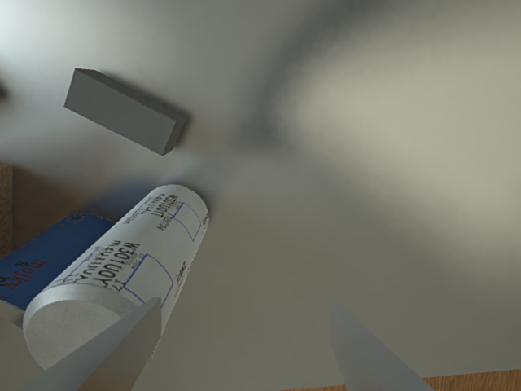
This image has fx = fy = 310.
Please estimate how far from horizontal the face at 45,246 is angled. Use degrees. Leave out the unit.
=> 90
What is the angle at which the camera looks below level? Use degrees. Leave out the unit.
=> 71
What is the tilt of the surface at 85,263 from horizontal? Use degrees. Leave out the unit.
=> 90
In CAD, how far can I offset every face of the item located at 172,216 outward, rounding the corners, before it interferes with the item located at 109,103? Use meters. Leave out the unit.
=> 0.026
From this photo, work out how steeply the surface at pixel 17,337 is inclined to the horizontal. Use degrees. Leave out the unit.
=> 0
